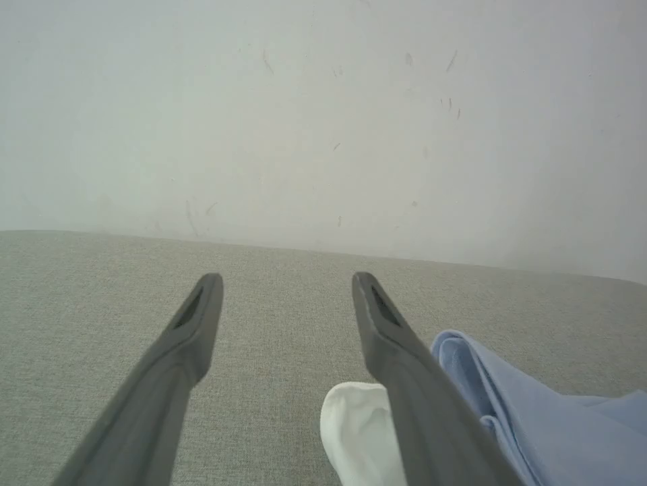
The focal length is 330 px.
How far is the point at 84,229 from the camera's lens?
580 millimetres

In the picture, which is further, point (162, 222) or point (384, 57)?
point (162, 222)

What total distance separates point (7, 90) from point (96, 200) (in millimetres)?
206

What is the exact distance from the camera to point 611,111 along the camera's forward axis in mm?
554

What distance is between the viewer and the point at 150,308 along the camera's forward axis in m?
0.302

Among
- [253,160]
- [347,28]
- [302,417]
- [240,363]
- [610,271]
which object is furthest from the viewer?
[610,271]

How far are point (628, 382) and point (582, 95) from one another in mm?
452

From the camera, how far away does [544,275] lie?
0.465m

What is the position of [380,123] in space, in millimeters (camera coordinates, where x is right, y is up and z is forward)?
(89, 188, 528)

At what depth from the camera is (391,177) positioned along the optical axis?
57.4 centimetres

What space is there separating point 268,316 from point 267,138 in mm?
319

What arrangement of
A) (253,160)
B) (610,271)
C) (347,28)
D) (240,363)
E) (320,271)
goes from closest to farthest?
(240,363), (320,271), (347,28), (253,160), (610,271)

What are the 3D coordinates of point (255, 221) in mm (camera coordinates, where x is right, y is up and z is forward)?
(-124, 38, 595)

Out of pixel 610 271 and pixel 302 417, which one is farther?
pixel 610 271

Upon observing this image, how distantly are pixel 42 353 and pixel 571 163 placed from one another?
2.536ft

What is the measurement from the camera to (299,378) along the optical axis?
25.4cm

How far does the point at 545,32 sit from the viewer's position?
482mm

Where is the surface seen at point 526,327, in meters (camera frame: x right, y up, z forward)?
(0.205, -0.086, 0.351)

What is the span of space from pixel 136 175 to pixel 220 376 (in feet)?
1.430

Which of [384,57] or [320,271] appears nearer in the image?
[320,271]

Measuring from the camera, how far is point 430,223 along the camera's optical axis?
62.5 centimetres

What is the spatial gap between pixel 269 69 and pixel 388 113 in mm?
192

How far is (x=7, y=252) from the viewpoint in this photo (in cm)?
36.1
